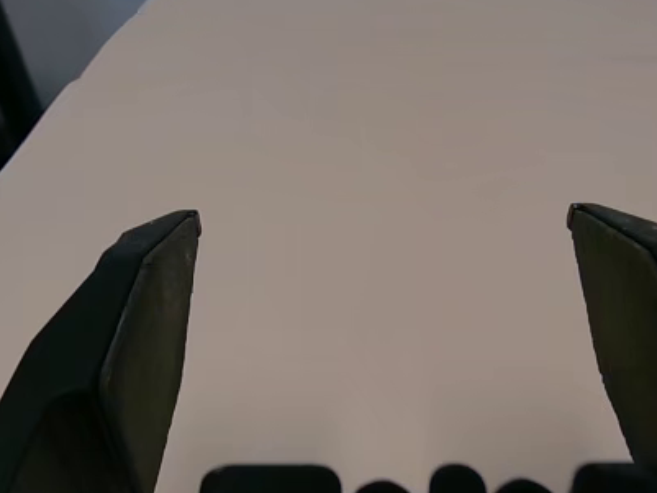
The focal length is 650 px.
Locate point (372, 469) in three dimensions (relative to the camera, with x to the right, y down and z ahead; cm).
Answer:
(1.3, 6.3, 18.7)

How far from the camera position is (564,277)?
0.778 ft

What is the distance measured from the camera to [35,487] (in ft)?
0.235

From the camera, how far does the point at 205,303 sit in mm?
245

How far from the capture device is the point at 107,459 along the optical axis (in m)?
0.085

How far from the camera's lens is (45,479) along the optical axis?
7.4cm

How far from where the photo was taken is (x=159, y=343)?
0.329 ft

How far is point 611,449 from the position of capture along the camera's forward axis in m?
0.182

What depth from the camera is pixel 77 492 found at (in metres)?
0.081

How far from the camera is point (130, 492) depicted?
0.296ft

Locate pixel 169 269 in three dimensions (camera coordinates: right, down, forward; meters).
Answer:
(-0.026, 0.004, 0.106)
